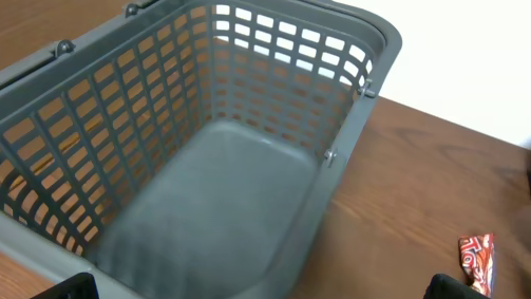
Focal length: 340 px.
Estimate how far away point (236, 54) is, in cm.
54.4
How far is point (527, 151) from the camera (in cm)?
68.5
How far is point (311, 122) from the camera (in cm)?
57.3
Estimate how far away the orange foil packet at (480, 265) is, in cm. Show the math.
Actual span ~ 4.3 cm
Endpoints: (461, 265), (493, 265)
Span in pixels = 493 - 461 = 32 px
Depth = focal length * actual span / span in pixels = 340 * 4.3 / 32 = 45.7 cm
